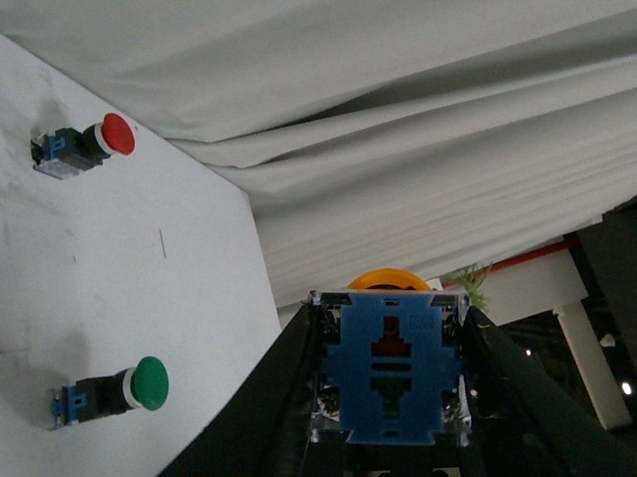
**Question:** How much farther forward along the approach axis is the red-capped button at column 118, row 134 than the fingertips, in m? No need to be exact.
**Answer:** ~0.31 meters

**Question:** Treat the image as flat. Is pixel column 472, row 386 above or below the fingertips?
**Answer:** Below

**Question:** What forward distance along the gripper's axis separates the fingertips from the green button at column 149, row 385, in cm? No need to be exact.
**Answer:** ~15 centimeters

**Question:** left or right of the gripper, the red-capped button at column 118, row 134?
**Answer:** Left

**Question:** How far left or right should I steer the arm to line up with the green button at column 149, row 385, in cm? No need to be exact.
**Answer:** Left 15 centimeters

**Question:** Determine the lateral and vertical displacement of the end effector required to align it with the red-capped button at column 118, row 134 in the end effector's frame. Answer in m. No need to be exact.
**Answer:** Left 0.21 meters, down 0.08 meters

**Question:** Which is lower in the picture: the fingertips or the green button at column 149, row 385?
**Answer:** The green button at column 149, row 385

